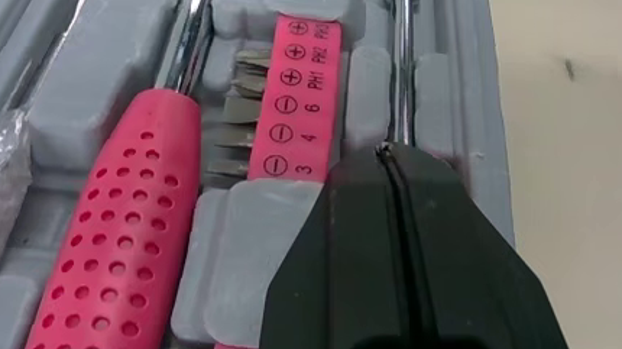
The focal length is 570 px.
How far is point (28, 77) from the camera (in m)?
0.120
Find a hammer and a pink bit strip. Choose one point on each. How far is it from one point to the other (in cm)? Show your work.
Hammer: pixel (152, 202), depth ≈ 10.1 cm
Pink bit strip: pixel (290, 100), depth ≈ 11.5 cm
Gap in the image plane ≈ 3.0 cm
Depth gap = 11.5 − 10.1 = 1.4 cm
Total distance = √(gap in the image plane² + depth gap²) = √(3.0² + 1.4²) = 3.3 cm
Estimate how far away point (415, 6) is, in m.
0.139
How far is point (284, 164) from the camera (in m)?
0.106
